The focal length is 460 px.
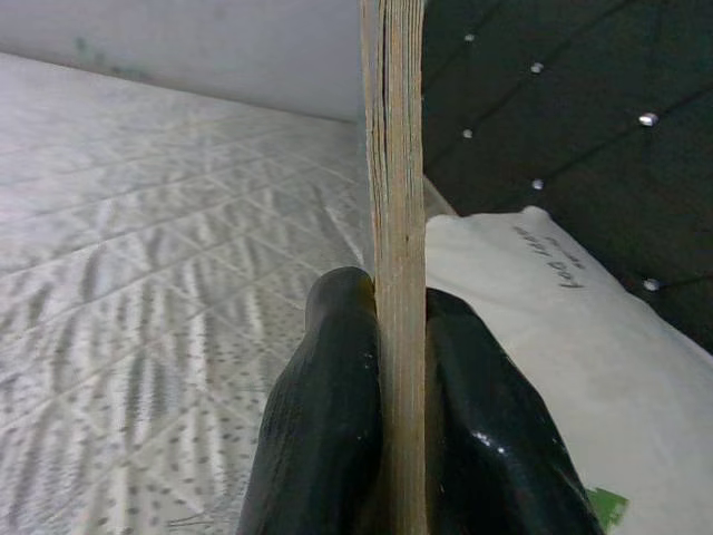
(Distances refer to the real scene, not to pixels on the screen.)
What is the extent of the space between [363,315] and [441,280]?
0.561 m

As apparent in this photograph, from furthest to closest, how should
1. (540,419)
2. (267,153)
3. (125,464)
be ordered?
(267,153) → (125,464) → (540,419)

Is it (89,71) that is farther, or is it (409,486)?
(89,71)

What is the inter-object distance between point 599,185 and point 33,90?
3.717 ft

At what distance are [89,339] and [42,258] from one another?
16.4 centimetres

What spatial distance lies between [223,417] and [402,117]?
1.523 ft

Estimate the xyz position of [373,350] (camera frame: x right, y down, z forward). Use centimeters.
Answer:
(0.2, 1.3, 6.8)

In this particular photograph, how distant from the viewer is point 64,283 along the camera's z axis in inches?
22.06

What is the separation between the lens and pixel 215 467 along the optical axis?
43.3 cm

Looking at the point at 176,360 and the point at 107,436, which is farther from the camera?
the point at 176,360

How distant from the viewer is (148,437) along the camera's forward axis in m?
0.436

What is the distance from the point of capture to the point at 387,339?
74 mm

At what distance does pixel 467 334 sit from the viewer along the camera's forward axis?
0.072 m

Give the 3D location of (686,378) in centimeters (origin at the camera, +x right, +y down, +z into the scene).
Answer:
(34.9, 11.9, 48.3)

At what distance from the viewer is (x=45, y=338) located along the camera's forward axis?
1.607 feet

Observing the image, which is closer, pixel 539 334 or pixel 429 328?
pixel 429 328

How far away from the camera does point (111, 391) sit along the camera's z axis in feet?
1.520

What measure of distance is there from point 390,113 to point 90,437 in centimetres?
46.3

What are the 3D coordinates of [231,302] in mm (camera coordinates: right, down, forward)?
(-178, 48, 622)

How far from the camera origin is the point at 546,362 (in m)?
0.496

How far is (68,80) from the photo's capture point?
1052 mm

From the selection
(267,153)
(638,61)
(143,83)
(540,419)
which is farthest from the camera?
(143,83)

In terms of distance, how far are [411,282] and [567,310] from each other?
53.0 cm
